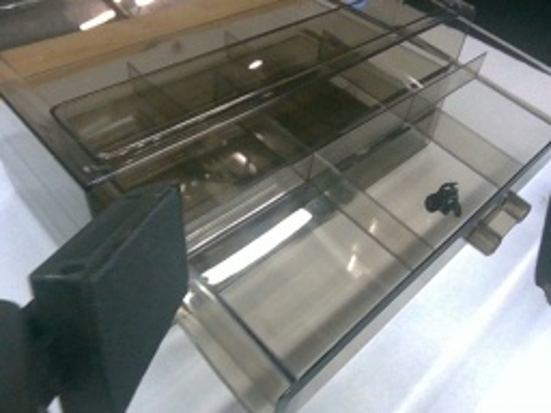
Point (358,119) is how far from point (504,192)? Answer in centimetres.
8.9 cm.
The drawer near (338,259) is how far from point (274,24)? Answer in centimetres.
17.9 cm.
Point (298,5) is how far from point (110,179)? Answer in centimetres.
24.3 cm.
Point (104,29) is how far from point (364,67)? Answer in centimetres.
14.0 cm.
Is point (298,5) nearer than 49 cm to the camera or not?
Yep.
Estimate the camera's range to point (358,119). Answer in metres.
0.239 m.
